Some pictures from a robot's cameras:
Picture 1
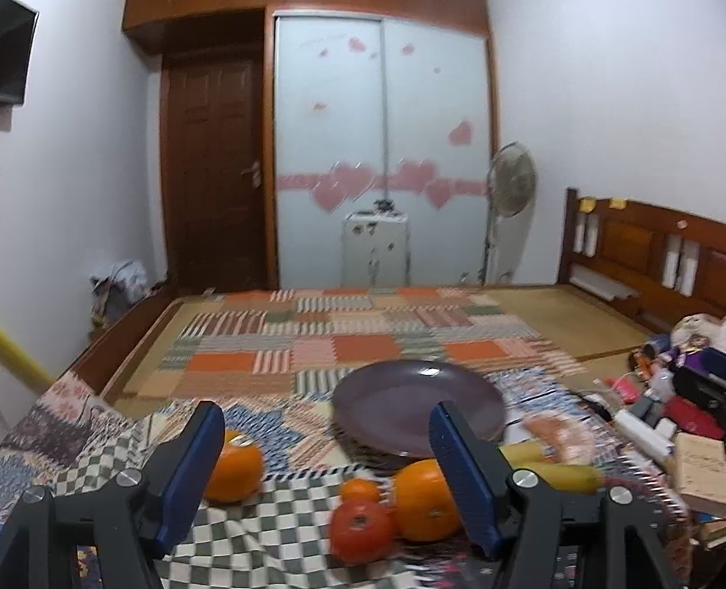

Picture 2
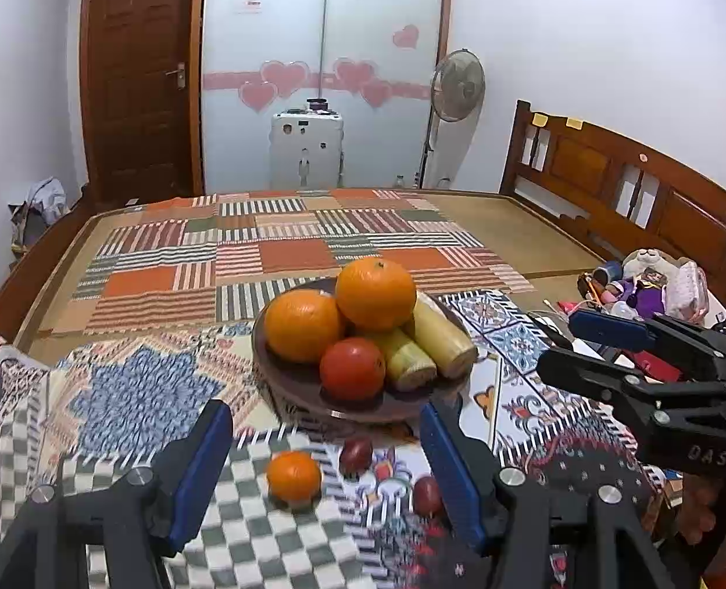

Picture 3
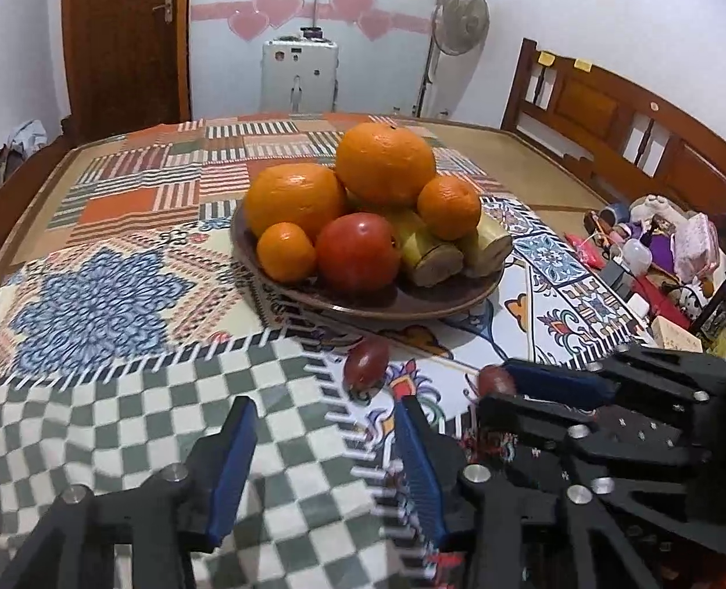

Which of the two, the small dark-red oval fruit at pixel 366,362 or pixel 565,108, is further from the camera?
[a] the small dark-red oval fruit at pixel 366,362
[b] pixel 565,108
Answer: [b] pixel 565,108
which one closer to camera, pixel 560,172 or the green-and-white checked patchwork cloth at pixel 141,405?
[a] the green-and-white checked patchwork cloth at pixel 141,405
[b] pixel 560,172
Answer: [a] the green-and-white checked patchwork cloth at pixel 141,405
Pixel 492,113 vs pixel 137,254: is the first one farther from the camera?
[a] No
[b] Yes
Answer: [b] Yes
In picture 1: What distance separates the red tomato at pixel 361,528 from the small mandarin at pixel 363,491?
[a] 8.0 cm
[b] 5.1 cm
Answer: [b] 5.1 cm
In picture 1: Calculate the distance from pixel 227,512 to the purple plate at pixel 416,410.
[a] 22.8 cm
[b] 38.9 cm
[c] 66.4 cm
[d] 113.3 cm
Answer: [a] 22.8 cm
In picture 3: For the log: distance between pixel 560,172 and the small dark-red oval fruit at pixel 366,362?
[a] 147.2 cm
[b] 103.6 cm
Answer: [a] 147.2 cm
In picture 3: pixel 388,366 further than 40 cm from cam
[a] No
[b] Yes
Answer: [a] No
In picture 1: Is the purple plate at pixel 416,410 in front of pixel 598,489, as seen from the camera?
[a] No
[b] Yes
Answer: [a] No
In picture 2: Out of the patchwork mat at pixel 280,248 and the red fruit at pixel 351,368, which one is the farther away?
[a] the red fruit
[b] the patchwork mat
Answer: [b] the patchwork mat
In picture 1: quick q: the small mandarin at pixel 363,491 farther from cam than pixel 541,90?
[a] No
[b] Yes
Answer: [a] No
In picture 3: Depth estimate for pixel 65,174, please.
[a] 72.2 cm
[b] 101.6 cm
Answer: [a] 72.2 cm
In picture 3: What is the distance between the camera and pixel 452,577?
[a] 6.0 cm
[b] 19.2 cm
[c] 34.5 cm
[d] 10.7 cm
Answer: [d] 10.7 cm
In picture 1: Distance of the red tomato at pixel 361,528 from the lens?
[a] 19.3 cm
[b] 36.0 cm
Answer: [a] 19.3 cm
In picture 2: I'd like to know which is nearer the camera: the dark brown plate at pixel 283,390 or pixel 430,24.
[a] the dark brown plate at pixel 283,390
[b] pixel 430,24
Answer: [a] the dark brown plate at pixel 283,390
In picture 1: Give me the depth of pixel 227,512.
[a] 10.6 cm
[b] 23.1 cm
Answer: [b] 23.1 cm
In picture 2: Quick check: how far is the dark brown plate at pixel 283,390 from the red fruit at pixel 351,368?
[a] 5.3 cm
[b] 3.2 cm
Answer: [a] 5.3 cm
